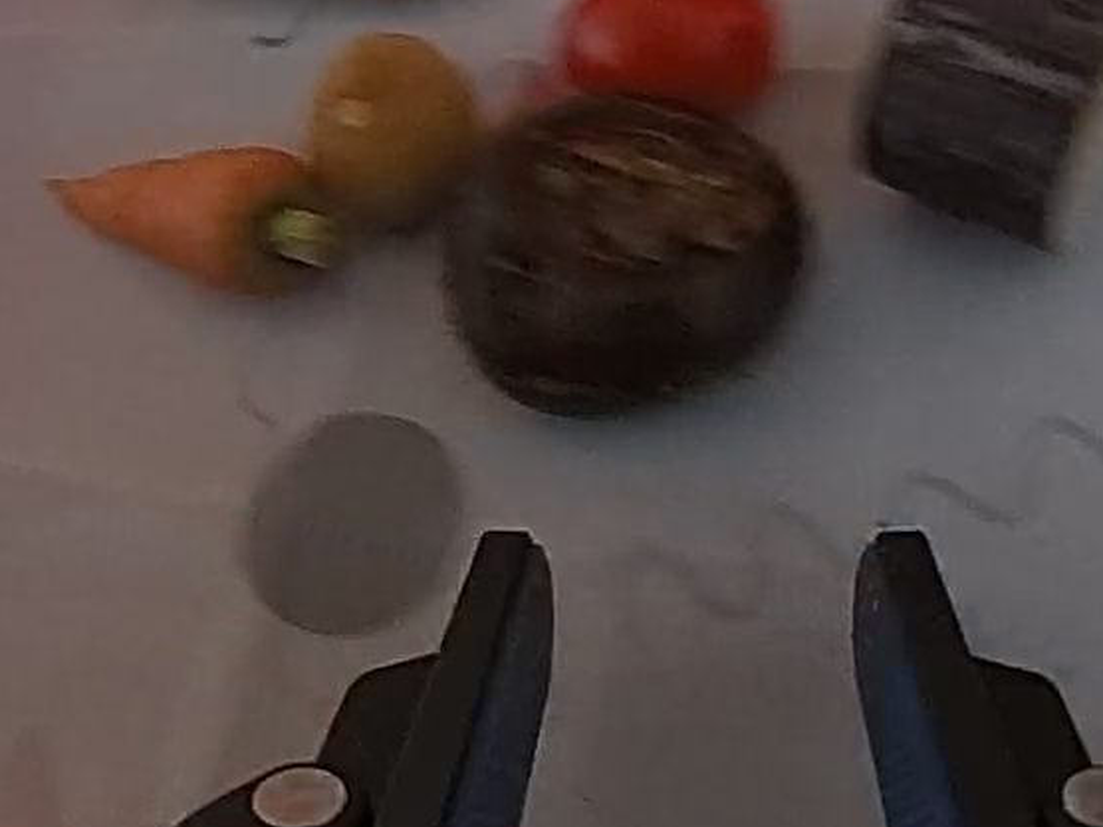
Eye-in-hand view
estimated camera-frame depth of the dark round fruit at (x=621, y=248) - 14.3 centimeters
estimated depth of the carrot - 15.9 centimeters
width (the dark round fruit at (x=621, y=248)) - 4.4 centimeters
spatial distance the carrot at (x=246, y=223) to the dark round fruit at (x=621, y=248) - 5.5 centimeters
